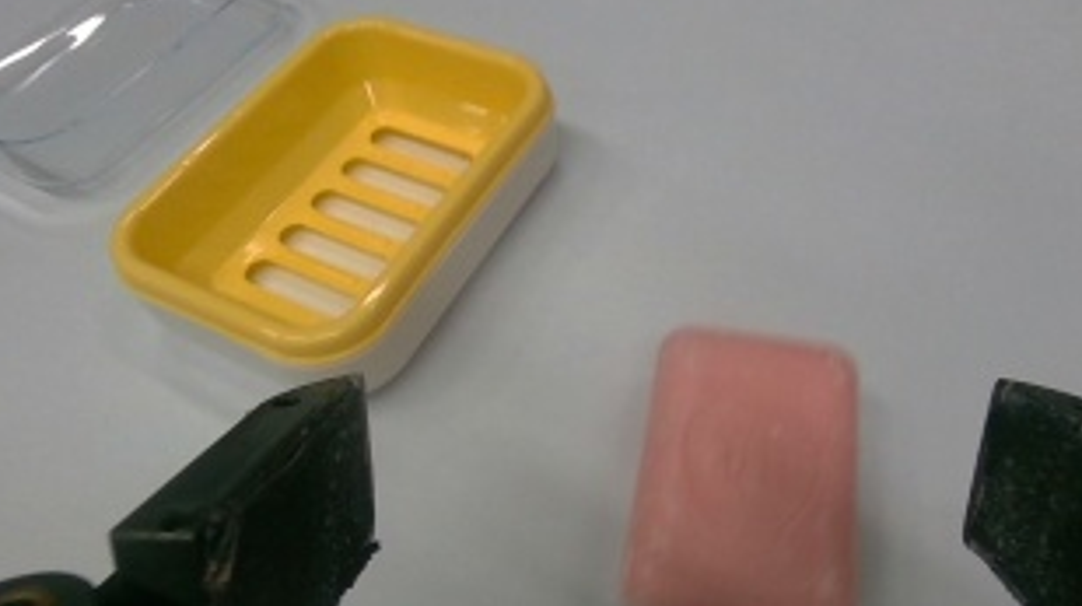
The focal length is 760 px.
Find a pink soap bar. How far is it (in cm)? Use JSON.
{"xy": [740, 551], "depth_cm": 17.1}
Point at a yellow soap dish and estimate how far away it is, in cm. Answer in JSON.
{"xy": [309, 236], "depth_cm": 25.2}
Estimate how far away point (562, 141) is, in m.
0.285
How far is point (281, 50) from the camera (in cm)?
32.0
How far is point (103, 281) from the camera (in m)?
0.259
